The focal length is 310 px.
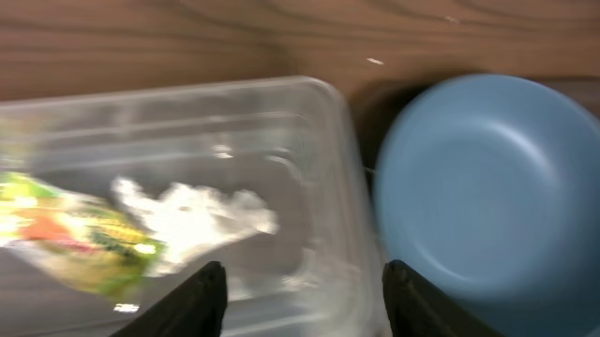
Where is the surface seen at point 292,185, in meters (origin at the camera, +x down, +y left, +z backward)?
(0.014, 0.009, -0.253)

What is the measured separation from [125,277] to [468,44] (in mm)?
349

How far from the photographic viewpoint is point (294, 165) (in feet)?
0.841

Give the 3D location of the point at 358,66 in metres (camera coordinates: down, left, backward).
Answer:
(-0.095, -0.052, -0.282)

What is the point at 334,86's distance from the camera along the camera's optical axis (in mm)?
277

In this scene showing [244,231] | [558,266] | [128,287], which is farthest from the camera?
[558,266]

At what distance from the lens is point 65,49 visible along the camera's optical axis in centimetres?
26.1

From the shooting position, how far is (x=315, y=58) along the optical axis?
28.0 cm

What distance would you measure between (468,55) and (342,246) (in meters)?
0.222

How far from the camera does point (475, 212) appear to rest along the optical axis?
0.859 feet

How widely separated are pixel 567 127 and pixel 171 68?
0.335m

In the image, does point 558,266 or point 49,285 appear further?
point 558,266

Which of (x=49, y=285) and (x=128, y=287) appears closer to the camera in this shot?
(x=128, y=287)

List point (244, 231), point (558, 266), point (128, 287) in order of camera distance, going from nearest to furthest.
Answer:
point (128, 287) → point (244, 231) → point (558, 266)

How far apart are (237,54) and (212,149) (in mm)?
91

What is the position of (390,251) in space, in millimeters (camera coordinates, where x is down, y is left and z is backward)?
(62, -66, -229)

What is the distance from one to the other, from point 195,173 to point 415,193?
0.185 metres

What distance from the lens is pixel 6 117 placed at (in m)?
0.220

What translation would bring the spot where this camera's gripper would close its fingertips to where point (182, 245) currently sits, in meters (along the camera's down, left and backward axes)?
(0.019, 0.081, -0.112)

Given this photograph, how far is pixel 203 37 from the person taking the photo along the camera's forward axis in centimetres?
27.4

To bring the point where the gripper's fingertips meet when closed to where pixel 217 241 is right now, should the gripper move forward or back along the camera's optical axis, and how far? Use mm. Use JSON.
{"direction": "forward", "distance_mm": 122}

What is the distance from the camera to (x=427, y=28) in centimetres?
29.7

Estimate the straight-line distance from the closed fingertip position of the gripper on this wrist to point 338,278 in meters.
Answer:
0.159

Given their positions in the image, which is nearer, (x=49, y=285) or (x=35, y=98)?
(x=49, y=285)

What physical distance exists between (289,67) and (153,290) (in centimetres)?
21.5

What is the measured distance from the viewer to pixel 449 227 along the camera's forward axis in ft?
0.844

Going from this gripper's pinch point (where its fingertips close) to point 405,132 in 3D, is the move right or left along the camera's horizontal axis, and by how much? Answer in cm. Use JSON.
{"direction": "right", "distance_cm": 8.1}
